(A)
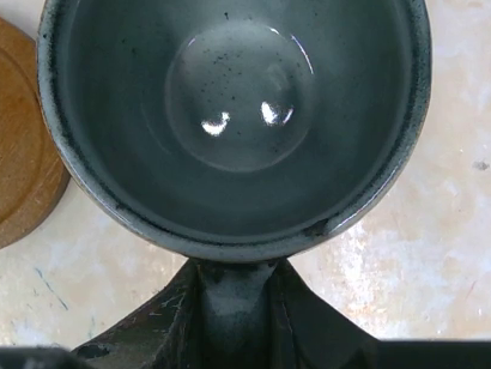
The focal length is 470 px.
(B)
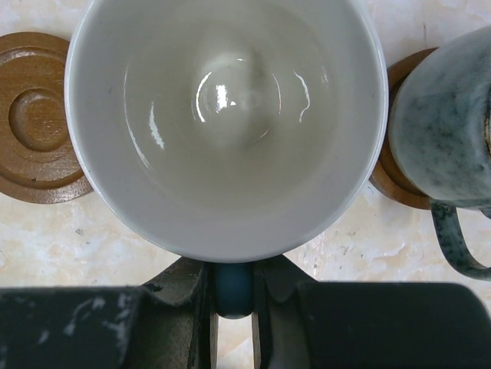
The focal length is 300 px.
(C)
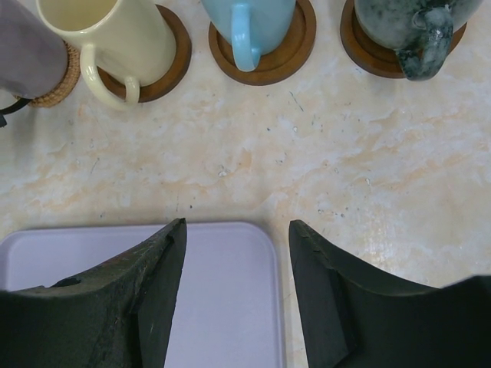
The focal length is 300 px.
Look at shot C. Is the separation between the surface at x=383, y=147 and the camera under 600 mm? yes
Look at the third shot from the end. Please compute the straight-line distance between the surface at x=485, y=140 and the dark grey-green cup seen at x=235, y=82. Straight line: 138 mm.
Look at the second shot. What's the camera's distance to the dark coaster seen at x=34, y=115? About 196 mm.
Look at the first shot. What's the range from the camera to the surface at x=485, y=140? 208 mm or so.
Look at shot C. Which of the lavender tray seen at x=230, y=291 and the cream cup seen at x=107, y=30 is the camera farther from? The lavender tray.
